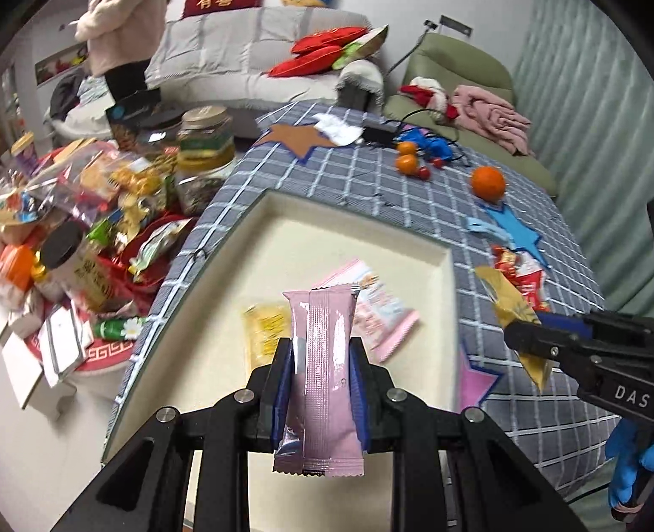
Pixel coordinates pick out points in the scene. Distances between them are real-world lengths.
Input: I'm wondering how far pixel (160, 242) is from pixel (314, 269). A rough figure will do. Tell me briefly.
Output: Best guess: 0.25 m.
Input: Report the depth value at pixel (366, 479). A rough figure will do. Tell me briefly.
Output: 0.13 m from the camera.
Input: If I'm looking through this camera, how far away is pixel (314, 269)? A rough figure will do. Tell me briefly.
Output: It's about 0.24 m away.
